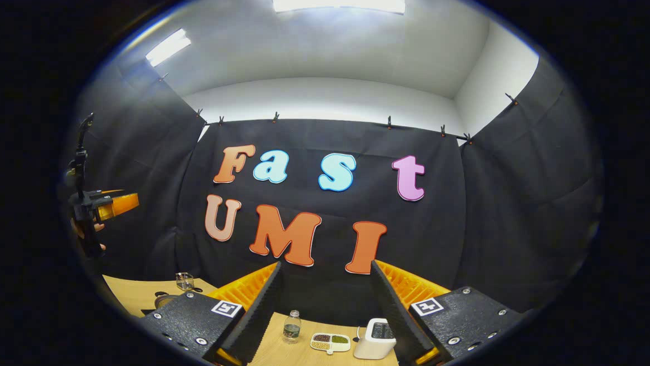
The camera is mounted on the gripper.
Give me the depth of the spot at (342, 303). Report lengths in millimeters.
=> 701
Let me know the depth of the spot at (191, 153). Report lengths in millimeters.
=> 1177
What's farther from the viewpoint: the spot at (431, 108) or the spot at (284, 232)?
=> spot at (431, 108)
